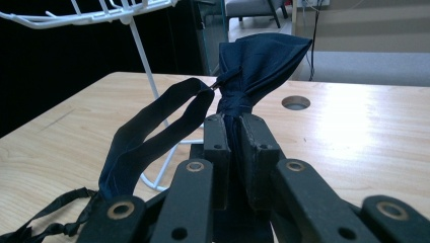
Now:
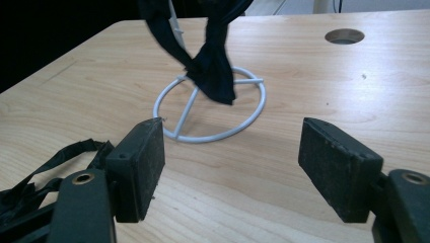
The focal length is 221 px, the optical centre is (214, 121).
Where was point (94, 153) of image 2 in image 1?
[87, 200]
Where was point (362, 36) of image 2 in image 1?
[309, 104]
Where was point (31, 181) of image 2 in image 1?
[30, 225]
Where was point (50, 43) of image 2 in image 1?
[46, 82]
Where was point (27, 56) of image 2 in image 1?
[23, 94]
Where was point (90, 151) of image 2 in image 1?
[83, 197]
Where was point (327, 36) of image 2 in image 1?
[283, 102]
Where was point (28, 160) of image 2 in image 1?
[26, 205]
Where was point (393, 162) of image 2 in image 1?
hidden
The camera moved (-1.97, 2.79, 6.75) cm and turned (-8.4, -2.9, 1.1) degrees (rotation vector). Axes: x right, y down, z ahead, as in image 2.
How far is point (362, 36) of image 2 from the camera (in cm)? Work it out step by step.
Same point in image 1: (309, 104)
Lens distortion: small
Corrected for the turn = (309, 104) rotated by (8.4, 2.9, -1.1) degrees = (324, 68)
Shift in x = 324 - 362 = -38 px
Pixels from centre = 324 - 214 = 110 px
Depth = (focal length * move right - pixels from centre * move ahead) / shift = (221 * (-1.97) - 110 * 6.75) / (-38) = (-435.37 - 742.5) / (-38) = -1177.87 / (-38) = 31.0 cm
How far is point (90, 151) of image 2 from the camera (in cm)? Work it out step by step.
Same point in image 1: (83, 197)
Lens distortion: small
Corrected for the turn = (83, 197) rotated by (8.4, 2.9, -1.1) degrees = (103, 163)
Shift in x = 103 - 90 = 13 px
Pixels from centre = 103 - 214 = -111 px
Depth = (focal length * move right - pixels from centre * move ahead) / shift = (221 * (-1.97) - (-111) * 6.75) / 13 = (-435.37 - (-749.25)) / 13 = 313.88 / 13 = 24.1 cm
